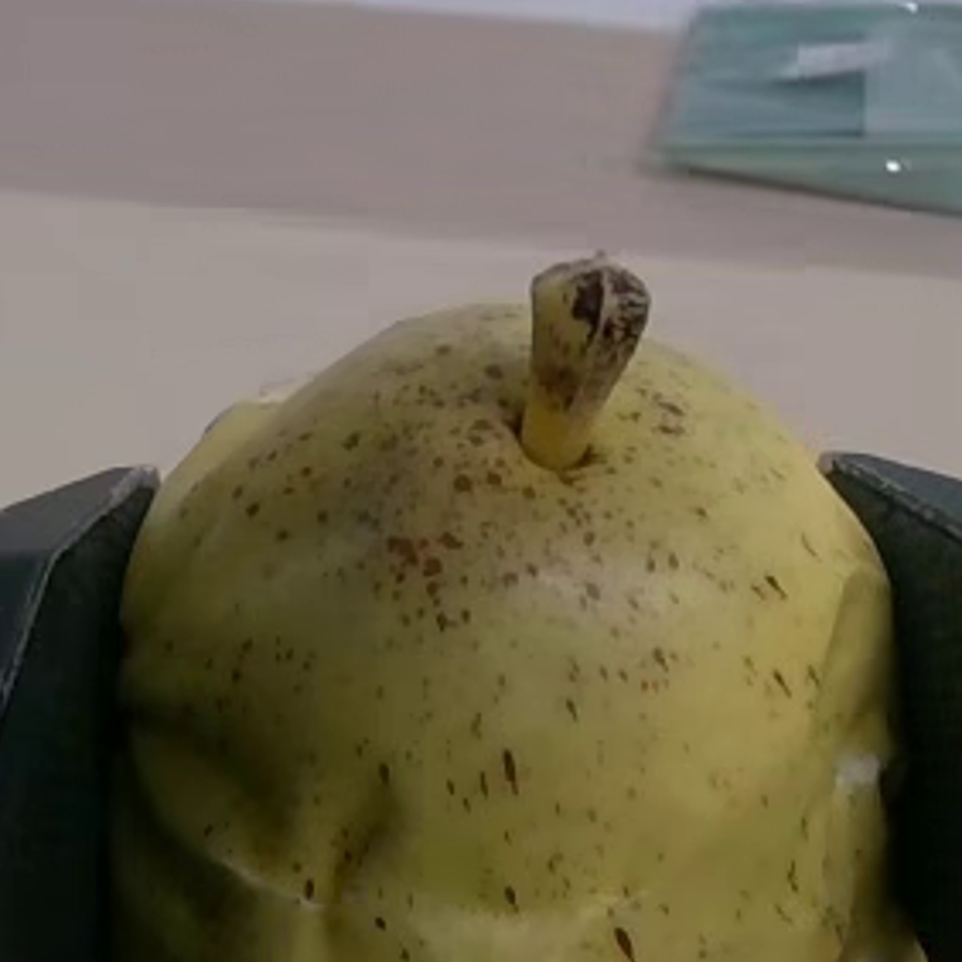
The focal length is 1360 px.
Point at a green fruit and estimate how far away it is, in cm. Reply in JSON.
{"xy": [509, 912], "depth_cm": 7.0}
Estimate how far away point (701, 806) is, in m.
0.07
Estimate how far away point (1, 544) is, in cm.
8.3
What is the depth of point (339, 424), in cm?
8.4
